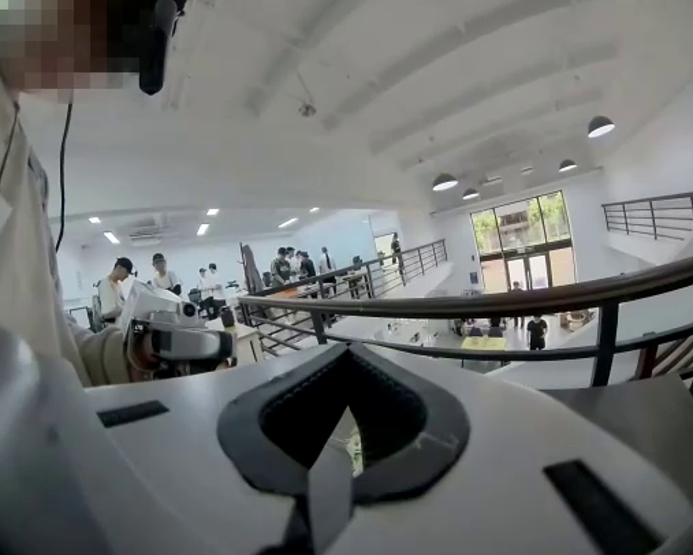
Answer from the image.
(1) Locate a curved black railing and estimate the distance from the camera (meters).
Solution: [488, 302], 0.62 m
